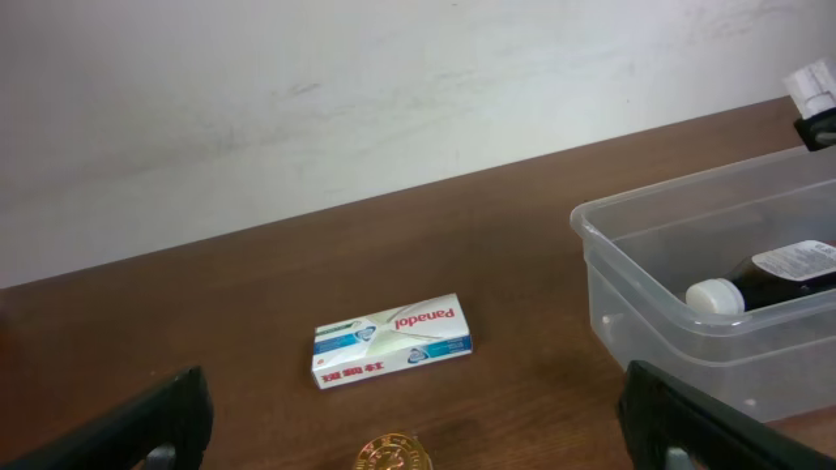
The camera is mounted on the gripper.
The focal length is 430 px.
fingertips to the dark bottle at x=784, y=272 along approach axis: 18 cm
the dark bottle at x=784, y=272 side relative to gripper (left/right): right
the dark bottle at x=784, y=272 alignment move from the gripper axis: right 25 cm and down 8 cm
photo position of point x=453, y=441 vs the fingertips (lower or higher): lower
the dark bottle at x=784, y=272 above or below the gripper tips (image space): above
